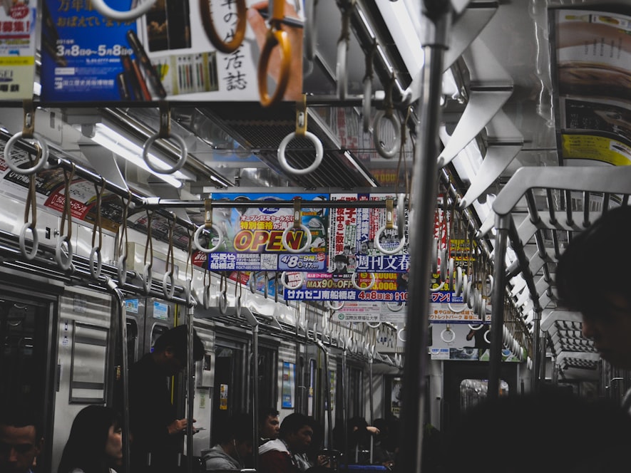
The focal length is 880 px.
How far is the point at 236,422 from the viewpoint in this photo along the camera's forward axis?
8748mm

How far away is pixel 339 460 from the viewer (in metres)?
11.5

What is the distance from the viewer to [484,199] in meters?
6.46

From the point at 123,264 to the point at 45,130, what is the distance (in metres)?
2.17

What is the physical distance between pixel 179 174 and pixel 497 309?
5666 mm

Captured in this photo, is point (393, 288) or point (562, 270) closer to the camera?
point (562, 270)

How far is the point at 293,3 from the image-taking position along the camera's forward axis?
288 centimetres

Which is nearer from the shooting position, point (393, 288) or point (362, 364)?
point (393, 288)

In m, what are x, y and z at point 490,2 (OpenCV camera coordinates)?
(0.69, -0.92, 3.48)

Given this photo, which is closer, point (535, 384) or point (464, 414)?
point (464, 414)

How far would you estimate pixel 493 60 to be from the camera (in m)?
4.53

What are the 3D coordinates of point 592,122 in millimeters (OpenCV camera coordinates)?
(1616, -667, 5144)

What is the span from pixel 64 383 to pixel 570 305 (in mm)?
6591

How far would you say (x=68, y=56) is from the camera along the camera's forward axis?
9.88 feet

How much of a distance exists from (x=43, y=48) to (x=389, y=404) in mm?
23328

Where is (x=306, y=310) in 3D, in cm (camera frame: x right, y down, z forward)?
(-17, 137, 1641)

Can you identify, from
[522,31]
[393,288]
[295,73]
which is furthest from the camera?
[393,288]

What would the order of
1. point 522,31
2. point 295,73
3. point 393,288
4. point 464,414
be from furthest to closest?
point 393,288 > point 522,31 > point 295,73 > point 464,414

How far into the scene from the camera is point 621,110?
4.78 meters

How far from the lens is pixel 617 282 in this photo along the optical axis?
133 centimetres

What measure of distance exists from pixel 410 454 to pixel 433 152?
52 cm

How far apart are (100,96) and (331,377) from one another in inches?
651

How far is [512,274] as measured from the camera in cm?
427
